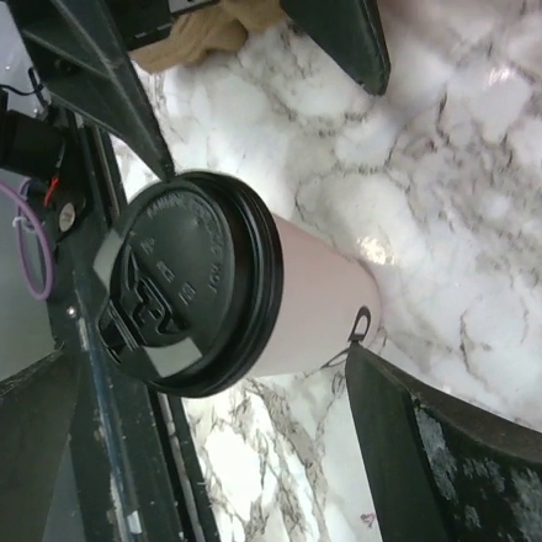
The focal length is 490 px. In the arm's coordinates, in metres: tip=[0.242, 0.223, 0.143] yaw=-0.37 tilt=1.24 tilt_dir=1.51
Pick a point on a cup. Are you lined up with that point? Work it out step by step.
Cup: at (222, 295)
Where the gripper would land, going straight down: (262, 367)
Gap right in the picture ≈ -0.002 m
Gap up in the picture ≈ 0.023 m
Picture right, in the arm's axes = (cos(yaw), sin(yaw)) = (cos(-0.37), sin(-0.37)) = (0.932, -0.362)
Picture up, in the arm's axes = (-sin(yaw), cos(yaw)) = (0.362, 0.932)
Move = gap right × picture right + gap up × picture up = -0.002 × (0.932, -0.362) + 0.023 × (0.362, 0.932) = (0.006, 0.022) m
New position = tip + move = (0.242, 0.223) + (0.006, 0.022) = (0.248, 0.245) m
Length of the move = √(0.006² + 0.022²) = 0.023 m
Lined up (within 0.02 m)? 0.023 ≥ 0.02, so no
